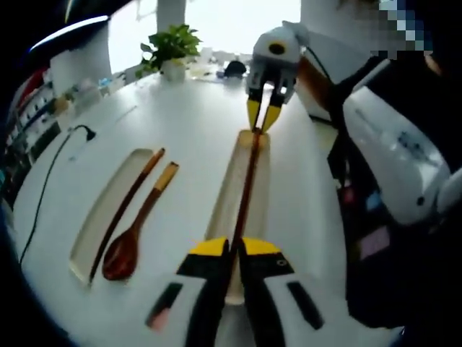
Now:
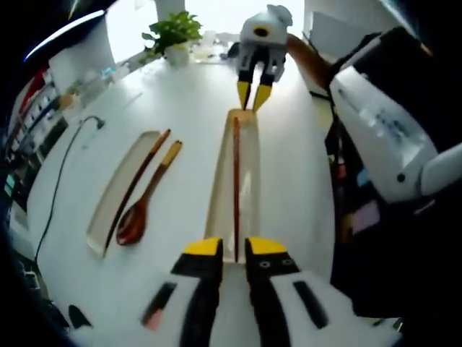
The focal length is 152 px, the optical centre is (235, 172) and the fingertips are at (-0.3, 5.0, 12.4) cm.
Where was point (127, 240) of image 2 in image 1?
[115, 275]
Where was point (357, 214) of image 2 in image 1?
[367, 239]
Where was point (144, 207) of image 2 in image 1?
[134, 238]
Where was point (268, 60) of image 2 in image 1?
[279, 79]
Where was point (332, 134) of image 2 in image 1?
[336, 157]
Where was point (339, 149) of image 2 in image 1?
[346, 172]
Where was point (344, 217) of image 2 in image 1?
[354, 242]
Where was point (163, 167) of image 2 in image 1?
[156, 192]
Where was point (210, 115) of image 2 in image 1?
[206, 135]
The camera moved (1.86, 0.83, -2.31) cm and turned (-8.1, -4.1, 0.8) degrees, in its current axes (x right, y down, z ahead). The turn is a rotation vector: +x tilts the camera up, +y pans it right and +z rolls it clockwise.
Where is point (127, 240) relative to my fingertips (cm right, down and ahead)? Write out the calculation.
Match in image 1: (115, 275)
Lens distortion: too large to triangulate
Depth by eye: about 13.5 cm
Right of the camera: about -13.1 cm
Down from the camera: about 8.2 cm
Offset = (right, down, depth) - fingertips = (-13.1, 8.2, 13.5) - (-0.3, 5.0, 12.4) = (-12.8, 3.2, 1.1) cm
Would closing now pinch that exact spot? no
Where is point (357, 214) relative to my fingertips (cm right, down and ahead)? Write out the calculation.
Match in image 1: (367, 239)
Lens distortion: too large to triangulate
Depth by eye: about 13.2 cm
Right of the camera: about 14.6 cm
Down from the camera: about 5.0 cm
Offset = (right, down, depth) - fingertips = (14.6, 5.0, 13.2) - (-0.3, 5.0, 12.4) = (14.9, 0.0, 0.8) cm
Would closing now pinch that exact spot? no
